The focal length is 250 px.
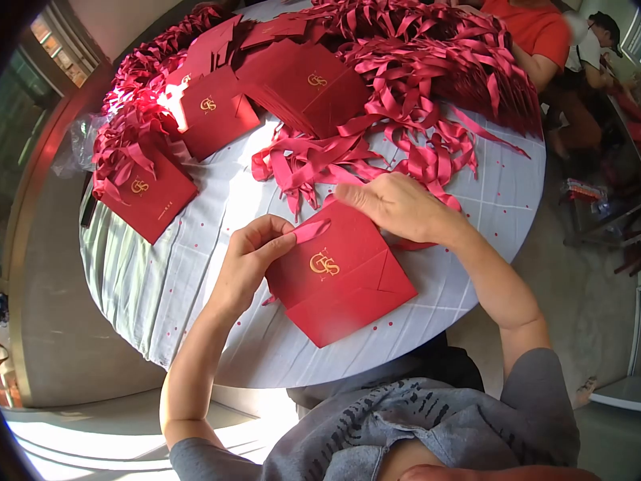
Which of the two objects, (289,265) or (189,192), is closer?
(289,265)

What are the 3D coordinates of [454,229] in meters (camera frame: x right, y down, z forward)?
(0.125, -0.011, 0.209)

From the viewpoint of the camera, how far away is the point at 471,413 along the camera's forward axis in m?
0.167

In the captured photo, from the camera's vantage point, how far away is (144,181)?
33.4 centimetres

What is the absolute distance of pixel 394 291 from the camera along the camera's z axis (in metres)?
0.263

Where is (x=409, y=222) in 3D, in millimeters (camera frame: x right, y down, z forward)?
(80, -16, 212)

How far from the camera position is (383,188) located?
0.752ft

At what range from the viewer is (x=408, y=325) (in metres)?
0.287

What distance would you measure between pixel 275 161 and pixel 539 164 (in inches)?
19.21

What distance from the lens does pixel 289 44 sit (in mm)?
348

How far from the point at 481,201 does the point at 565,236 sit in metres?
1.421

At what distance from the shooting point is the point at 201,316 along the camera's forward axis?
0.230 metres

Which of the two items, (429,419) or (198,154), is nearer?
(429,419)

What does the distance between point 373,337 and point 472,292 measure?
0.485 ft

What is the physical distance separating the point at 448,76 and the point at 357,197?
31.6 centimetres

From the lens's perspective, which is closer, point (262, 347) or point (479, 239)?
point (479, 239)

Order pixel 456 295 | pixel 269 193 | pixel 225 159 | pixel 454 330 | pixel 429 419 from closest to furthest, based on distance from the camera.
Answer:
1. pixel 429 419
2. pixel 456 295
3. pixel 269 193
4. pixel 225 159
5. pixel 454 330

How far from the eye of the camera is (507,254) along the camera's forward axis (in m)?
0.290

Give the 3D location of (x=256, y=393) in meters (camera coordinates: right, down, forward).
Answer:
(-0.346, 0.775, 1.062)

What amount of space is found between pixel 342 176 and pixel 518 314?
0.313m

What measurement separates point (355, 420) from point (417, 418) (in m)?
0.072

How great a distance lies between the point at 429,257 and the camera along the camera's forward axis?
1.006 feet

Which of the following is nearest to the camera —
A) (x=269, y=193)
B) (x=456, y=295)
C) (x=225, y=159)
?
(x=456, y=295)
